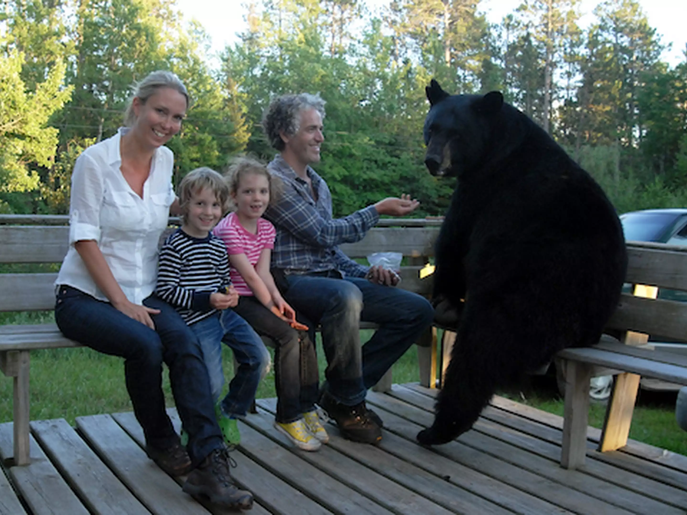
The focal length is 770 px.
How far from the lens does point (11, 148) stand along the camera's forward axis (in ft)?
69.2

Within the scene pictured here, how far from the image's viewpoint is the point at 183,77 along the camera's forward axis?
97.5 ft

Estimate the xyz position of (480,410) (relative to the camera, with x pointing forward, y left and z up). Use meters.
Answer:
(3.12, -0.55, -0.62)

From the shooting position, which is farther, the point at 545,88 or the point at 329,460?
the point at 545,88

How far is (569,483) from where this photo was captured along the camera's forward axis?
299cm

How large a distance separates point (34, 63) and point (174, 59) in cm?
556

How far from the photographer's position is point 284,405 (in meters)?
3.26

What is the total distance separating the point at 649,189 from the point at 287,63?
14983 mm

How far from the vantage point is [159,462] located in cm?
294

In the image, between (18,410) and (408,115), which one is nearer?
(18,410)

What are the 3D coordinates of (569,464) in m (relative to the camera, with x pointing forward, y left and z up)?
(3.16, -0.92, -0.84)

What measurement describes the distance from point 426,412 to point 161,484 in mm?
1571

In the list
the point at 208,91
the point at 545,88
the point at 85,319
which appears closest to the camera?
the point at 85,319

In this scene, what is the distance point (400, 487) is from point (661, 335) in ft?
4.47

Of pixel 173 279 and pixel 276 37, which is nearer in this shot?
pixel 173 279

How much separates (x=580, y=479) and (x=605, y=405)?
2648 mm

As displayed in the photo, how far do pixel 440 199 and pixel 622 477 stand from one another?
94.5 ft

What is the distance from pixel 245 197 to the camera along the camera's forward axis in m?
3.15

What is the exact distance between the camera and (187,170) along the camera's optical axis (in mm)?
29213

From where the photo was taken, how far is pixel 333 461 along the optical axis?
3129 millimetres

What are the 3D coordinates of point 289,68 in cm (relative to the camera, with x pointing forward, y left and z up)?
(3170, 224, 783)

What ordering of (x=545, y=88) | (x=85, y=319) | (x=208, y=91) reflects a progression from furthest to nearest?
(x=545, y=88), (x=208, y=91), (x=85, y=319)

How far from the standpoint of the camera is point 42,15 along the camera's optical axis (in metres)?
28.0
